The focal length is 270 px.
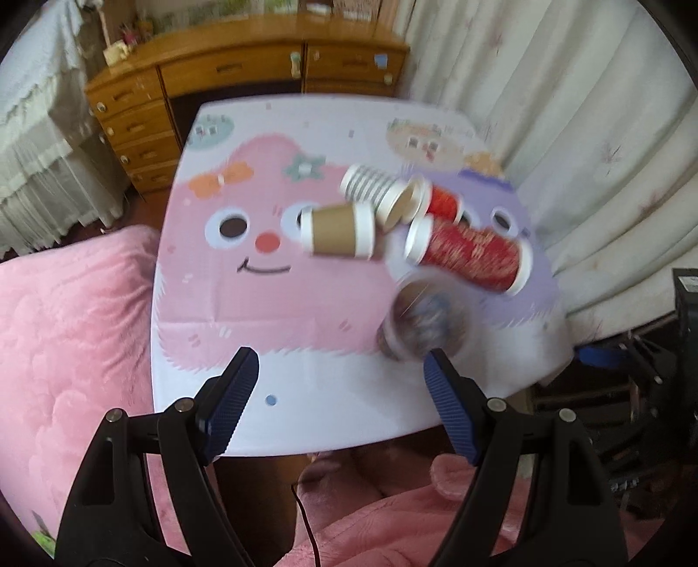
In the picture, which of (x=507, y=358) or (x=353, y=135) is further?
(x=353, y=135)

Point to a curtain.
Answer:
[589, 131]

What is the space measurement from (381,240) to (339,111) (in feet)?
1.186

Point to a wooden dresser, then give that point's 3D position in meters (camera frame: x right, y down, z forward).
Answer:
[244,74], at (-0.366, -0.773, 0.727)

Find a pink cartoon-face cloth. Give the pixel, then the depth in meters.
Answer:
(262, 262), 0.356 meters

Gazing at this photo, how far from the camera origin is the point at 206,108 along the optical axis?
0.486 meters

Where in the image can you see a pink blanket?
[74,340]

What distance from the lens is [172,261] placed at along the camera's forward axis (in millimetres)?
334

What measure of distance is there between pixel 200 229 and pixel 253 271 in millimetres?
116

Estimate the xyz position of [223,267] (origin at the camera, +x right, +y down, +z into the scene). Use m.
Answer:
(-0.165, -0.022, 0.344)

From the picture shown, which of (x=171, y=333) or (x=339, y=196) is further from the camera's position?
(x=339, y=196)

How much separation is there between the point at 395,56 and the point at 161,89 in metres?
0.908

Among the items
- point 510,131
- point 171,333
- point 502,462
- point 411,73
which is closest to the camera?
point 502,462

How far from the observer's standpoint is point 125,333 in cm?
40.3

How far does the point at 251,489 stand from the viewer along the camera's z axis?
2.417ft

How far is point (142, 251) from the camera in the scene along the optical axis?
477mm

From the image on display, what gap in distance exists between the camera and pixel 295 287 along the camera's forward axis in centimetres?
34.9

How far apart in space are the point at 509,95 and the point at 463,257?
1.656 ft

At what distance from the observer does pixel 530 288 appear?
16.36 inches

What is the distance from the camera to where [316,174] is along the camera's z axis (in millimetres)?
434

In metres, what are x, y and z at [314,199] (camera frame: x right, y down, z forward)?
(-0.046, -0.132, 0.411)
